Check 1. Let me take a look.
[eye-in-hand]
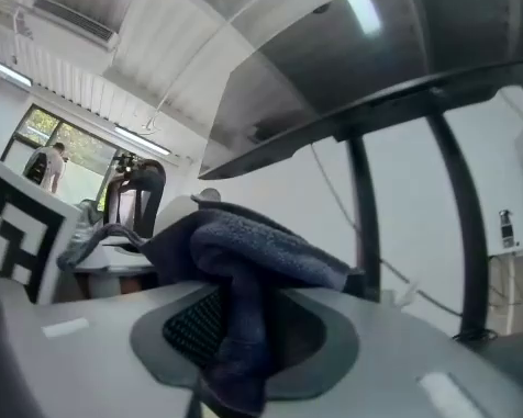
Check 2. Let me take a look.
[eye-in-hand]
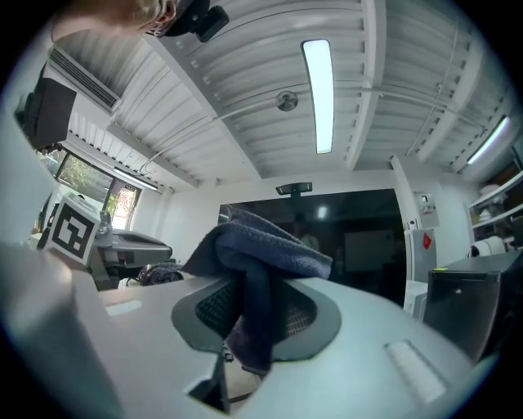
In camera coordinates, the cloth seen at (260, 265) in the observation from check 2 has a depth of 9.1 centimetres.
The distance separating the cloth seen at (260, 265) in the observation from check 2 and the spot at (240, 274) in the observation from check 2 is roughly 1.9 centimetres.
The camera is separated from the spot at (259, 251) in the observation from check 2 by 8.7 centimetres.
